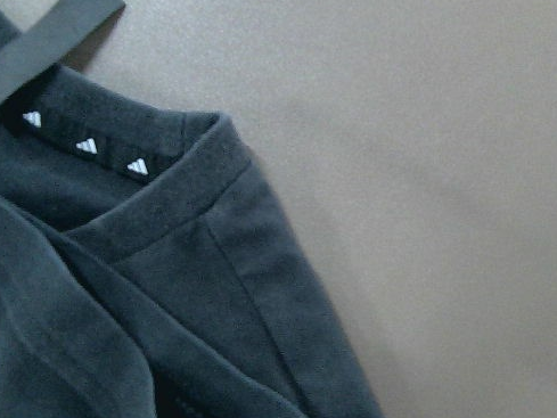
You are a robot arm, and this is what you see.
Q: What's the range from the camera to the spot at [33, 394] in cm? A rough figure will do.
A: 15
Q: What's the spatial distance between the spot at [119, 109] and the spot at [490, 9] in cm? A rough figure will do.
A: 12
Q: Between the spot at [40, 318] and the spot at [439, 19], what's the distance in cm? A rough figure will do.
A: 15
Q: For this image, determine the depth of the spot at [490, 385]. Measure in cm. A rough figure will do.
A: 15
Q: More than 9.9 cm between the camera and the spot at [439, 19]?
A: yes
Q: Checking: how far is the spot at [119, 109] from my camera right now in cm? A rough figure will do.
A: 16
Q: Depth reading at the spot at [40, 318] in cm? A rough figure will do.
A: 15
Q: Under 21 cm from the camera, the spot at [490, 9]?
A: yes
